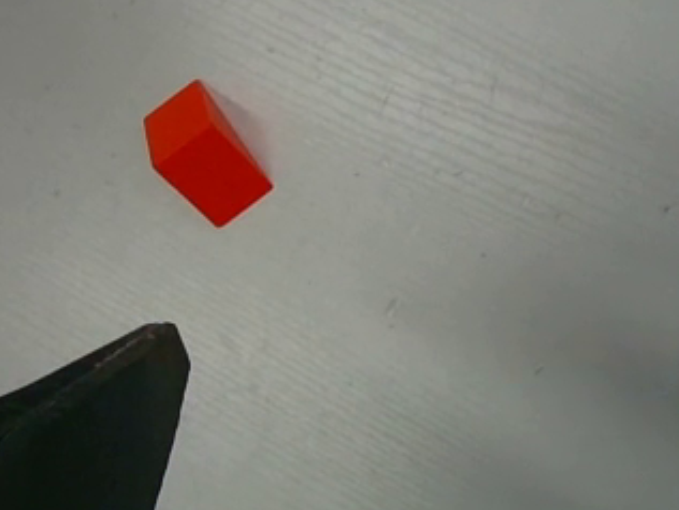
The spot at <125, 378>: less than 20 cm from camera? yep
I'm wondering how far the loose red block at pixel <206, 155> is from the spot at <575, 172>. roughly 12.3 cm
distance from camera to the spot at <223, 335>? roughly 30.4 cm
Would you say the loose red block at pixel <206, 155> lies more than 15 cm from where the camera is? yep
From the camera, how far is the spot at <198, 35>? roughly 30.2 cm
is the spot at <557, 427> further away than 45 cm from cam nope
